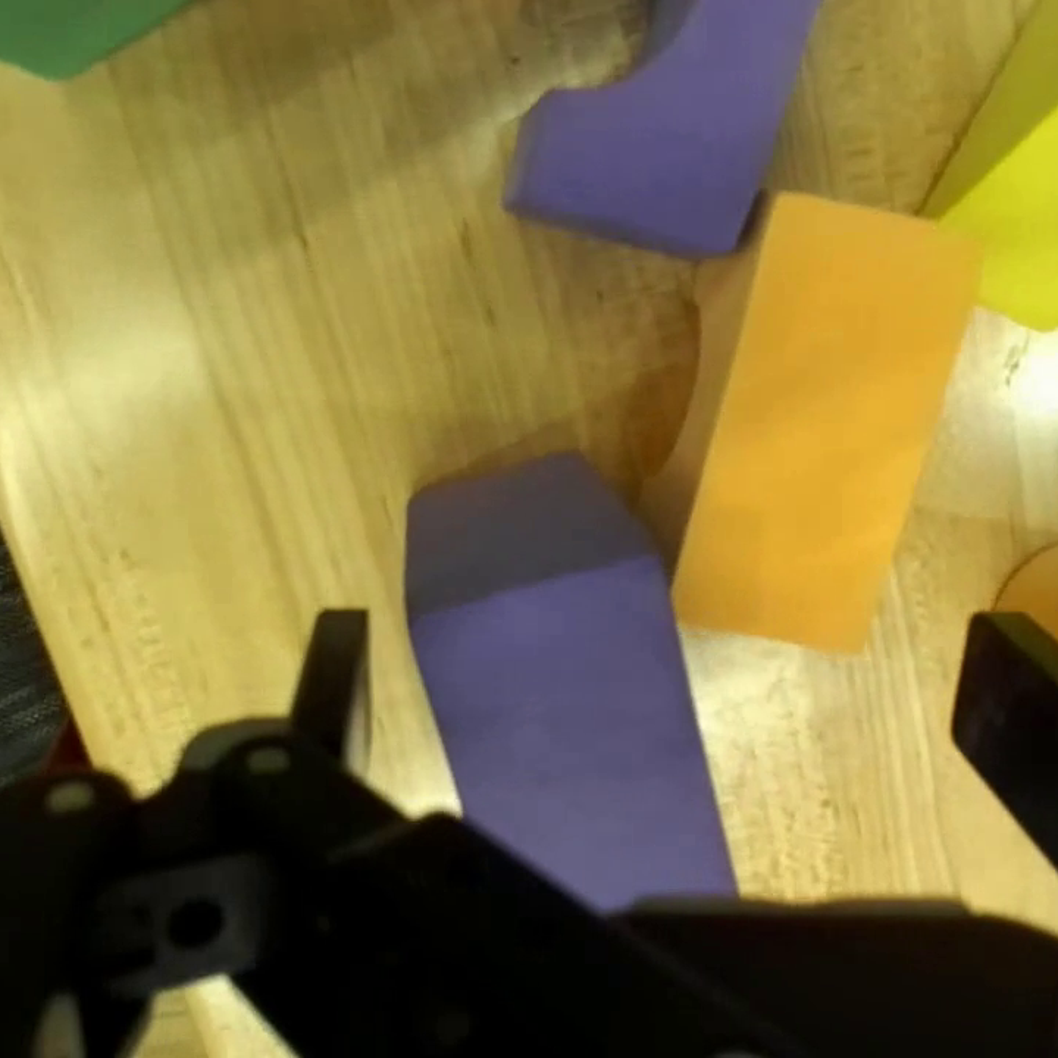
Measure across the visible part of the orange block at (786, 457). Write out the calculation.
Physical span ≈ 7.8 cm
Endpoints: (730, 633), (868, 207)
Apparent span = √((868 − 730)² + (633 − 207)²) = 448 px
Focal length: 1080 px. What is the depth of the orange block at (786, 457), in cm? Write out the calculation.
Distance from the camera = focal length × physical span ÷ apparent span = 1080 × 7.8 ÷ 448 = 18.8 cm
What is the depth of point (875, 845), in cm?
25.8
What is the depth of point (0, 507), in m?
0.222
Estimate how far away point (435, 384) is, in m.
0.221
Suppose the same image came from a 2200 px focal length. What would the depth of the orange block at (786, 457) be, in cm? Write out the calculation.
Distance from the camera = focal length × physical span ÷ apparent span = 2200 × 7.8 ÷ 448 = 38.3 cm
